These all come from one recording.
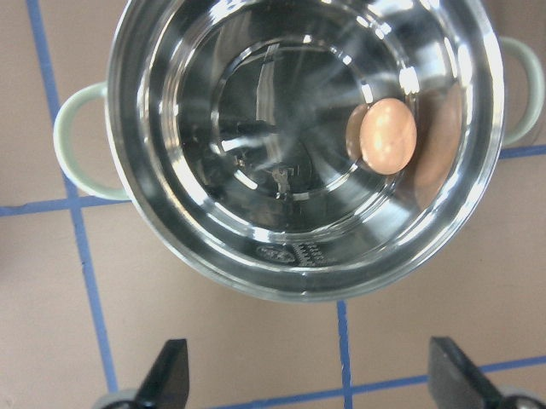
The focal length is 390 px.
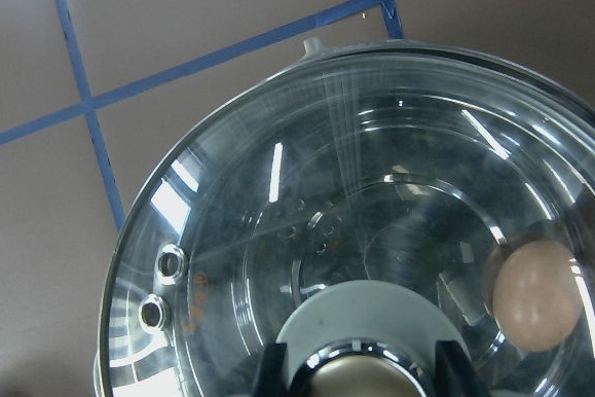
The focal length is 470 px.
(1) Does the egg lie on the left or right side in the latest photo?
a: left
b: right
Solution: b: right
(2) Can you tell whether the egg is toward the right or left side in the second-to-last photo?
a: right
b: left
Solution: a: right
